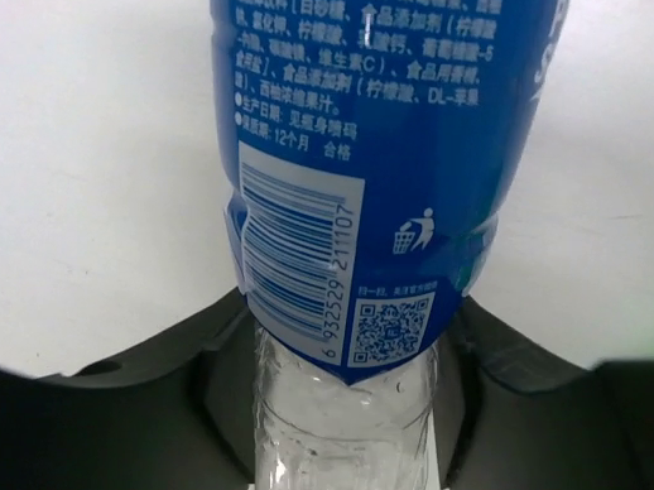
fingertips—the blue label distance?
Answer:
From the fingertips, the distance to the blue label comes to 76 mm.
